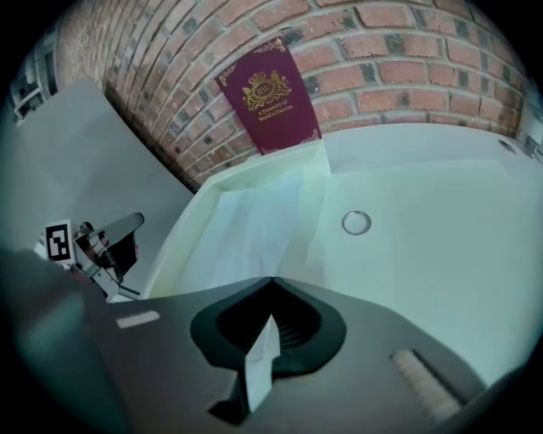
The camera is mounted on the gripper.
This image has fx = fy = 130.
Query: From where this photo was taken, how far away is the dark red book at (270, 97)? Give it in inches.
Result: 7.7in from the camera.
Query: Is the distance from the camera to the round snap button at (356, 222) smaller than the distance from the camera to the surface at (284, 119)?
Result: Yes
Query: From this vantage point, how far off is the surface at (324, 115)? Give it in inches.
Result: Roughly 9.2in from the viewpoint.
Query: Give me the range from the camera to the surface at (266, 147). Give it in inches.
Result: Looks like 11.4in.
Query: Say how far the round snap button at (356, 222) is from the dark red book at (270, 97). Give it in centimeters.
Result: Roughly 26.2cm in a straight line.
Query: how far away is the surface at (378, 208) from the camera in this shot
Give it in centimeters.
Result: Roughly 11.7cm from the viewpoint.
